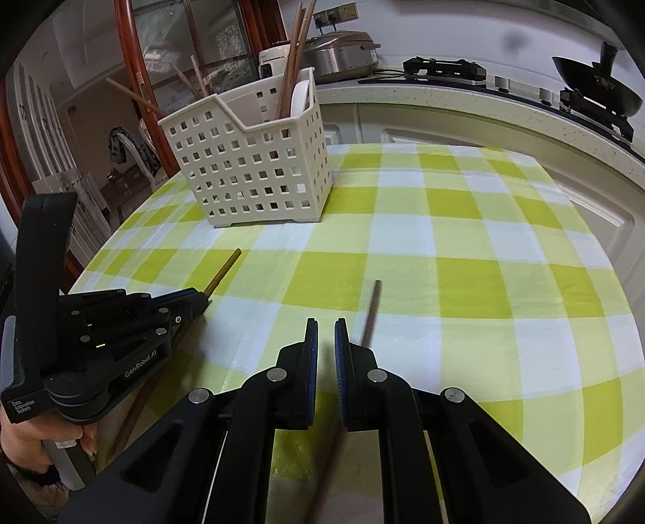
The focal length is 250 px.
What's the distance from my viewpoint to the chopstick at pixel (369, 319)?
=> About 162 millimetres
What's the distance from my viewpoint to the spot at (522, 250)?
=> About 172 millimetres
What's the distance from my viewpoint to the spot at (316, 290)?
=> About 187 millimetres
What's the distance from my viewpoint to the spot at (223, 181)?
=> About 227 millimetres
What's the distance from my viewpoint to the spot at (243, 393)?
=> About 69 millimetres
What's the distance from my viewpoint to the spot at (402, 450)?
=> About 47 millimetres
